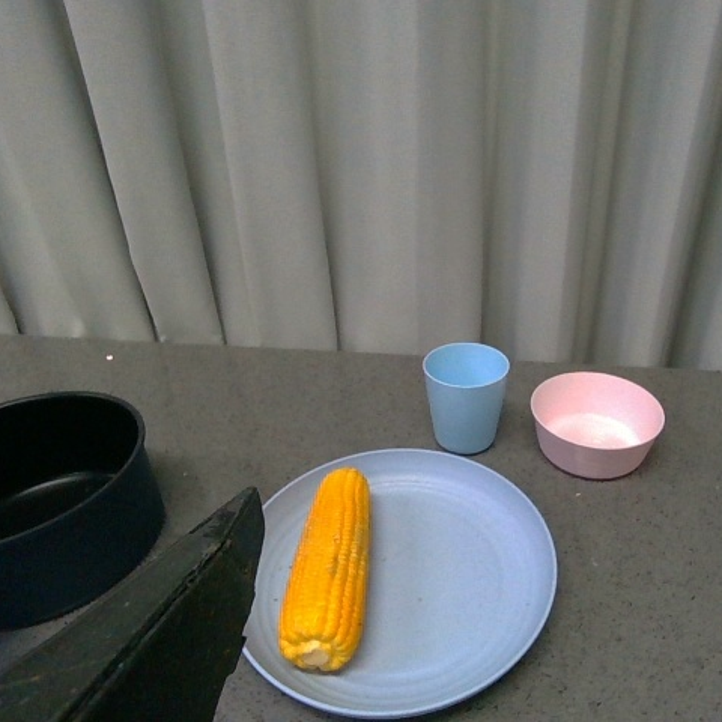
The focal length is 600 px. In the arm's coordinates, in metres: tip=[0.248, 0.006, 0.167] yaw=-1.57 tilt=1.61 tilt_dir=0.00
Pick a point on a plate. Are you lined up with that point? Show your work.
Plate: at (464, 549)
Where the gripper would land if lowered vertically: below the picture
Gap right in the picture ≈ -0.002 m
Gap up in the picture ≈ 0.260 m
Picture right, in the arm's axes = (cos(yaw), sin(yaw)) = (cos(-1.57), sin(-1.57)) = (0.001, -1.000)
Picture up, in the arm's axes = (-sin(yaw), cos(yaw)) = (1.000, 0.001)
Move = gap right × picture right + gap up × picture up = -0.002 × (0.001, -1.000) + 0.260 × (1.000, 0.001) = (0.260, 0.002) m
New position = tip + move = (0.248, 0.006) + (0.260, 0.002) = (0.508, 0.008) m
Distance to move = √(0.260² + 0.002²) = 0.260 m
Lined up (within 0.02 m)? 0.260 ≥ 0.02, so no
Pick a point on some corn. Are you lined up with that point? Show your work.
Corn: at (322, 608)
Where the gripper would land if lowered vertically: below the picture
Gap right in the picture ≈ -0.088 m
Gap up in the picture ≈ 0.170 m
Picture right, in the arm's axes = (cos(yaw), sin(yaw)) = (cos(-1.57), sin(-1.57)) = (0.001, -1.000)
Picture up, in the arm's axes = (-sin(yaw), cos(yaw)) = (1.000, 0.001)
Move = gap right × picture right + gap up × picture up = -0.088 × (0.001, -1.000) + 0.170 × (1.000, 0.001) = (0.170, 0.088) m
New position = tip + move = (0.248, 0.006) + (0.170, 0.088) = (0.418, 0.094) m
Distance to move = √(0.170² + 0.088²) = 0.191 m
Lined up (within 0.02 m)? 0.191 ≥ 0.02, so no
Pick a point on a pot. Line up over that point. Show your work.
Pot: at (54, 560)
Where the gripper would land if lowered vertically: below the picture
Gap right in the picture ≈ -0.268 m
Gap up in the picture ≈ 0.204 m
Picture right, in the arm's axes = (cos(yaw), sin(yaw)) = (cos(-1.57), sin(-1.57)) = (0.001, -1.000)
Picture up, in the arm's axes = (-sin(yaw), cos(yaw)) = (1.000, 0.001)
Move = gap right × picture right + gap up × picture up = -0.268 × (0.001, -1.000) + 0.204 × (1.000, 0.001) = (0.204, 0.268) m
New position = tip + move = (0.248, 0.006) + (0.204, 0.268) = (0.452, 0.274) m
Distance to move = √(0.204² + 0.268²) = 0.337 m
Already lined up (within 0.02 m)? 0.337 ≥ 0.02, so no
